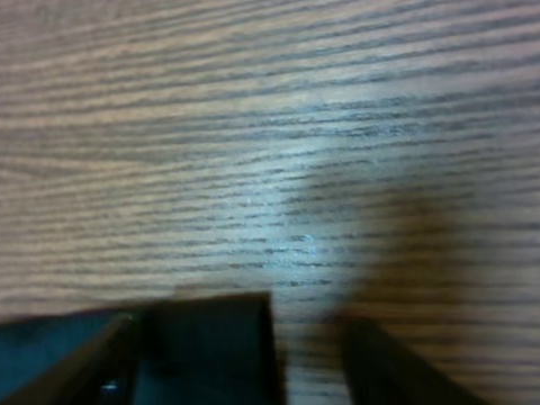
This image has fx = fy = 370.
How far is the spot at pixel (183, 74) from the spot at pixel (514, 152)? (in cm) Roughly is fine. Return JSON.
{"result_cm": 9}

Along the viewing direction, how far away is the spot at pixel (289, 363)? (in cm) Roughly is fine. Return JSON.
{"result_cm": 10}

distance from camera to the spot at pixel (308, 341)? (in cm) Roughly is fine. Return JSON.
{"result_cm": 10}

